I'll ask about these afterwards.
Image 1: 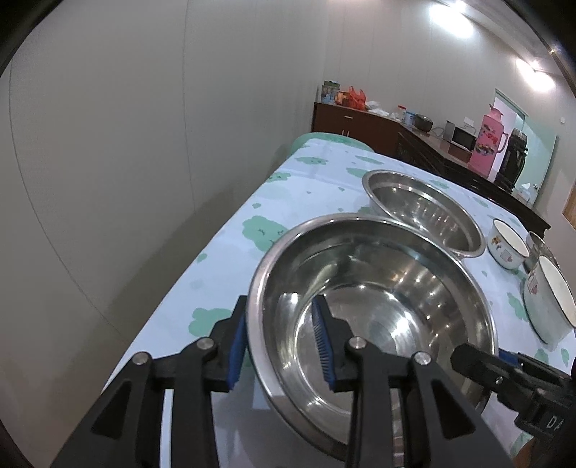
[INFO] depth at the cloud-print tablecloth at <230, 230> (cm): 24
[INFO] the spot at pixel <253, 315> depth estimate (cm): 10
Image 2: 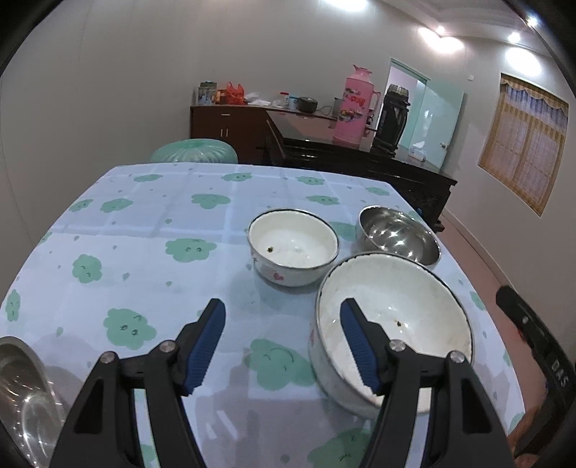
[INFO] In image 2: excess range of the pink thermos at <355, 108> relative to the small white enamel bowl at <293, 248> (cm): 45
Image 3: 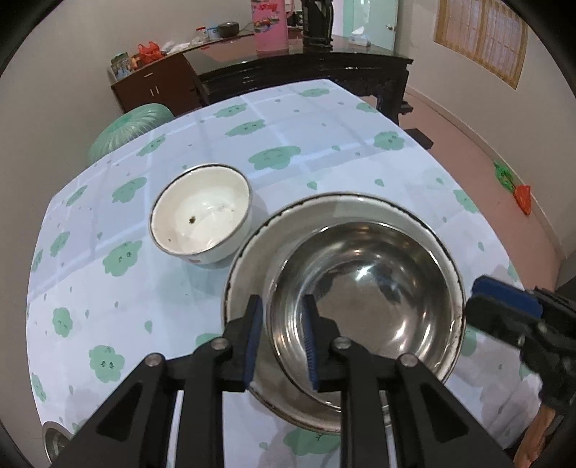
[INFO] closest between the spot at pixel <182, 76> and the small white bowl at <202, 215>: small white bowl at <202, 215>
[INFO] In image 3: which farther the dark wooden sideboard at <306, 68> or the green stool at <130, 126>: green stool
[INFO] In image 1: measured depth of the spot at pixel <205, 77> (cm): 43
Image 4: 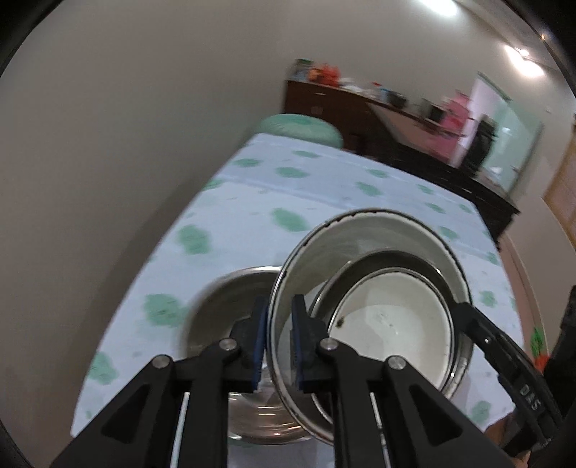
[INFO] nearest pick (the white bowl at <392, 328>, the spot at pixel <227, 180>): white bowl at <392, 328>
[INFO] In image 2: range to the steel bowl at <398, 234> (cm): 29
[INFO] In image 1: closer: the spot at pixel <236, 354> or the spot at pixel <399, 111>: spot at pixel <236, 354>
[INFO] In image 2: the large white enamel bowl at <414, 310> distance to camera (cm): 20
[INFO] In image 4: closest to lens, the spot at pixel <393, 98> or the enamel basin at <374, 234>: enamel basin at <374, 234>
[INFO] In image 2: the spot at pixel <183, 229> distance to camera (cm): 29
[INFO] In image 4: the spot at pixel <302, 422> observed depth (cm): 8
